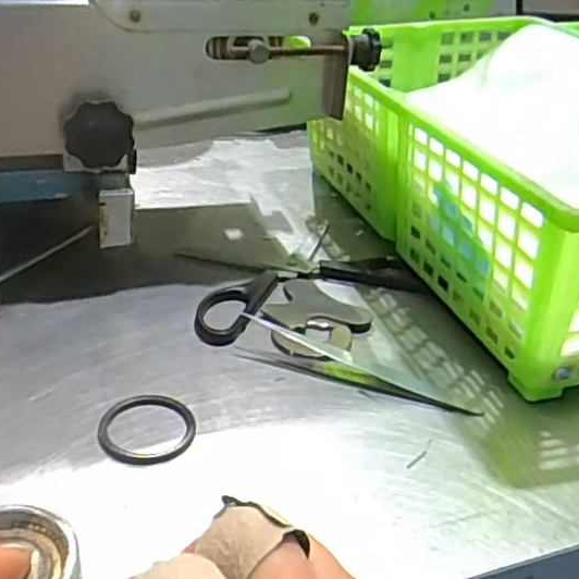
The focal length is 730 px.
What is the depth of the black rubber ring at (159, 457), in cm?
32.0
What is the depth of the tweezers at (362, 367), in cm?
36.2
